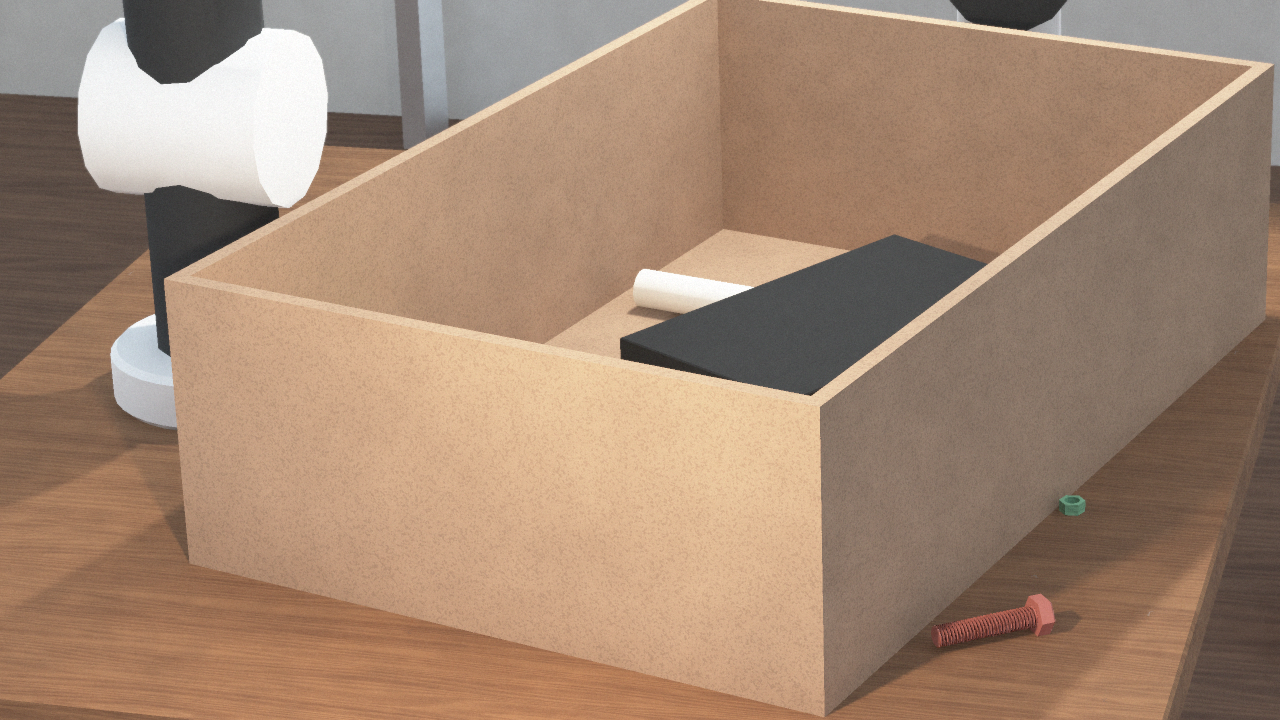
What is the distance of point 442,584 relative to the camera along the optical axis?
6.233ft

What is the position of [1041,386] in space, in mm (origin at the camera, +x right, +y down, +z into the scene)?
(222, 15, 1971)

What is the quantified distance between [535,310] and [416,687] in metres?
0.46

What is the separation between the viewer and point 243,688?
1849 millimetres

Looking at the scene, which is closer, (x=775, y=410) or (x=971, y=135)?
(x=775, y=410)

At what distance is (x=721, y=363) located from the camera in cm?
209.1

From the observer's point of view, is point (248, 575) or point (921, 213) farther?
point (921, 213)

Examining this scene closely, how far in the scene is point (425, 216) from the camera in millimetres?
2123

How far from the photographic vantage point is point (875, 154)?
2.37 m

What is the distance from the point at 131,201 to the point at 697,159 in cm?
295.2

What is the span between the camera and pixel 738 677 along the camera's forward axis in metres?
1.82

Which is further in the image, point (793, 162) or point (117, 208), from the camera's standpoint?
point (117, 208)

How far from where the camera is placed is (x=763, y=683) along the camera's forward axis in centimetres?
181.1

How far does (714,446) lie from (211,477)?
0.33 meters

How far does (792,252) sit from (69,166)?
124.30 inches

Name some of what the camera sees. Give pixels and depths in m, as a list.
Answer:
- nut (1071, 505): 2.007 m

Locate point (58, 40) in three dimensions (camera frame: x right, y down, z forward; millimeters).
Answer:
(-926, -509, 5686)

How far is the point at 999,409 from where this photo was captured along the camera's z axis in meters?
1.93
